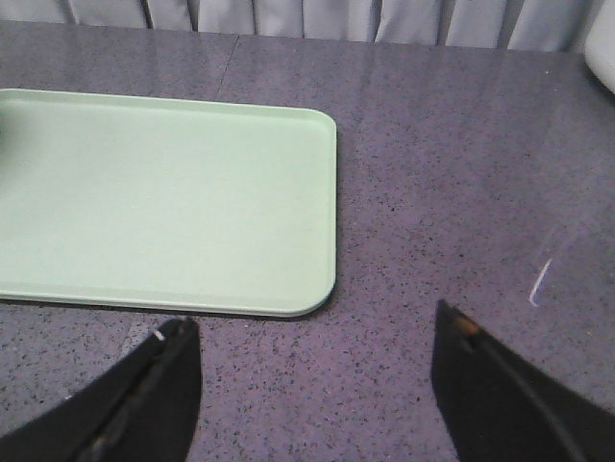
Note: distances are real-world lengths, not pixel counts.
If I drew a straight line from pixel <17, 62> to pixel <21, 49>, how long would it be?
1.4 inches.
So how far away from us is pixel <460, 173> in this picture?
17.7 inches.
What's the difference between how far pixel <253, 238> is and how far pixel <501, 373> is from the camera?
11.4 inches.
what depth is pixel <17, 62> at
22.7 inches.
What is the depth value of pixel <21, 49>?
23.7 inches.
